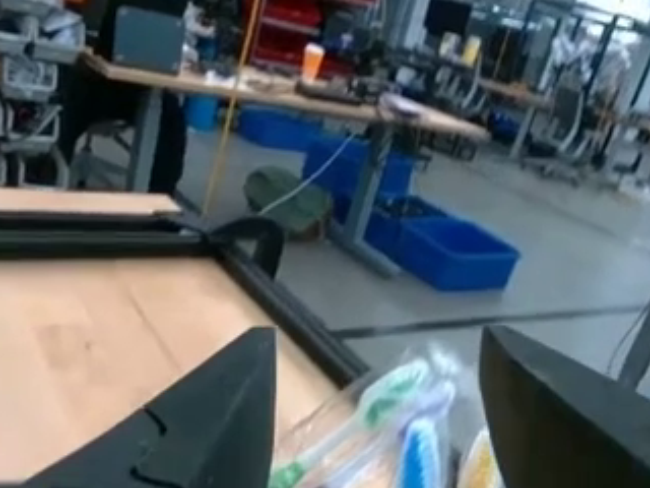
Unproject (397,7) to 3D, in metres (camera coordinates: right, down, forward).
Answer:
(0.580, -1.914, 5.282)

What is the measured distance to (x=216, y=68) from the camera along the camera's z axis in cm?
249.2

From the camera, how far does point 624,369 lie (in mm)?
2577

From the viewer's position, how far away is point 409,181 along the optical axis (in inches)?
139.68

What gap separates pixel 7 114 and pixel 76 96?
0.861 feet

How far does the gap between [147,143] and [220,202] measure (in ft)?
2.560

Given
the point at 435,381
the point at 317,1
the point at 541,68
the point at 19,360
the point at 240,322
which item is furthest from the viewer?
the point at 541,68

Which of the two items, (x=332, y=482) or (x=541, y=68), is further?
(x=541, y=68)

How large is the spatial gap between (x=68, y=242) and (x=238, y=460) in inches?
22.88

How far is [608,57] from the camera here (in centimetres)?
537.5

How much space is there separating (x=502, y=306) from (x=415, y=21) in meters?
3.060

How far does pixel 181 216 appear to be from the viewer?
0.738 meters

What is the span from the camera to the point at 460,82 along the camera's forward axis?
16.929 feet

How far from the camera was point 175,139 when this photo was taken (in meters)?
2.633

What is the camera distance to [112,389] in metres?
0.454

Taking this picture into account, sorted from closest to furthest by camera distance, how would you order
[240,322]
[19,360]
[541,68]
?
[19,360] < [240,322] < [541,68]

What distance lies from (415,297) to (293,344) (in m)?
2.392

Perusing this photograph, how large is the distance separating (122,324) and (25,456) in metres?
0.172

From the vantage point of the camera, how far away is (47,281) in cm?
56.6

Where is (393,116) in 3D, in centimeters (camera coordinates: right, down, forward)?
(27.7, -52.0, 268.6)

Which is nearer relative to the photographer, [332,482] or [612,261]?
[332,482]

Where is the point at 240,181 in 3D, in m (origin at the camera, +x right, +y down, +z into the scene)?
(-0.454, -0.332, 3.506)

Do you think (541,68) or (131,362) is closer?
(131,362)
